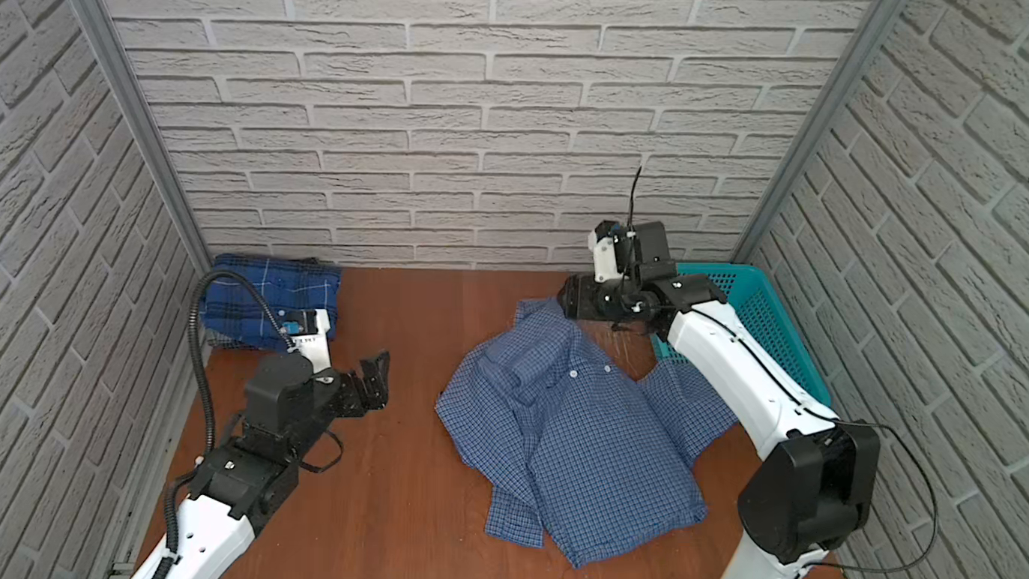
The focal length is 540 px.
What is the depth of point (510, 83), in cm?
94.8
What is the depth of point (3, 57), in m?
0.674
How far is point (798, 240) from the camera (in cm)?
105.7
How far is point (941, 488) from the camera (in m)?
0.739
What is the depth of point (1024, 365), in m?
0.634
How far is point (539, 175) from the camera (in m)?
1.073
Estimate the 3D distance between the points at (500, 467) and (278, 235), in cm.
70.3
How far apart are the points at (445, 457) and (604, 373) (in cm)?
33.5
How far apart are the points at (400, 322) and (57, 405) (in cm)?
62.8
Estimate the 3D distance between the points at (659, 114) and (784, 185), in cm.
30.5
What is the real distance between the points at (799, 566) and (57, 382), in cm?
94.6
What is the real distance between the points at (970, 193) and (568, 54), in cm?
58.8
